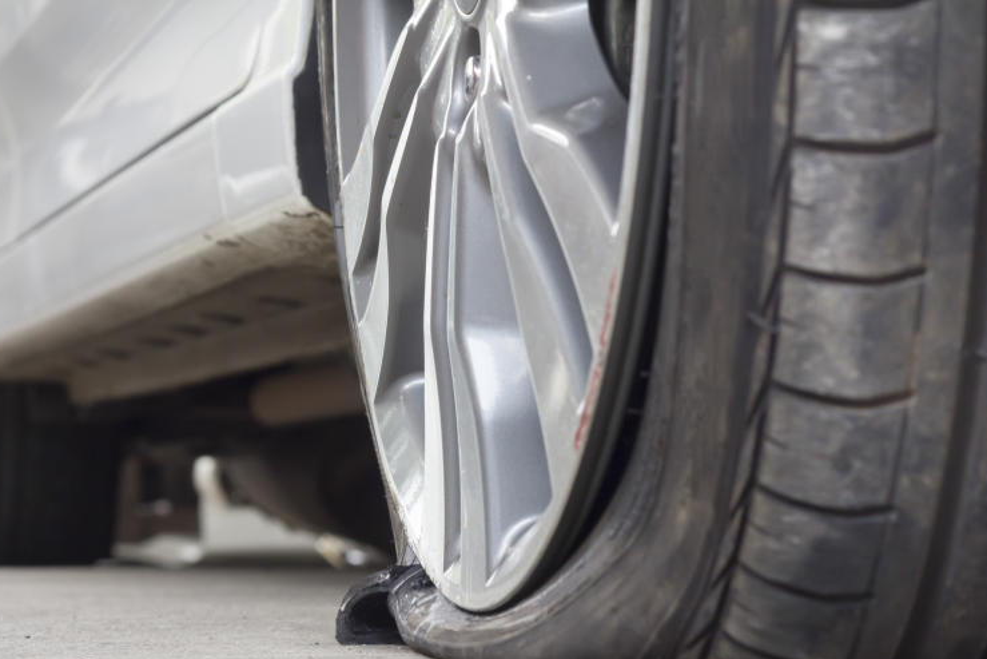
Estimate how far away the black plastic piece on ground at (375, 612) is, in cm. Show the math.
Opposite edges: (338, 642), (415, 566)
Real size ≈ 3.7 cm
Size in the image = √((415 − 338)² + (642 − 566)²) = 108 px
Focal length ≈ 3130 px
Distance = focal length × real size ÷ size in the image = 3130 × 3.7 ÷ 108 = 107.2 cm
